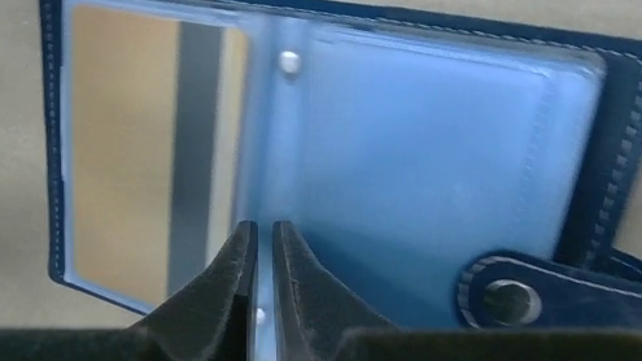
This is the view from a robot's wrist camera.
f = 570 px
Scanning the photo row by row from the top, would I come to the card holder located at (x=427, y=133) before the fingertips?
Yes.
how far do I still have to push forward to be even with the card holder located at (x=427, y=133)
I'd say 0.3 inches.
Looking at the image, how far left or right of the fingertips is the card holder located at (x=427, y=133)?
1.5 inches to the right, roughly.
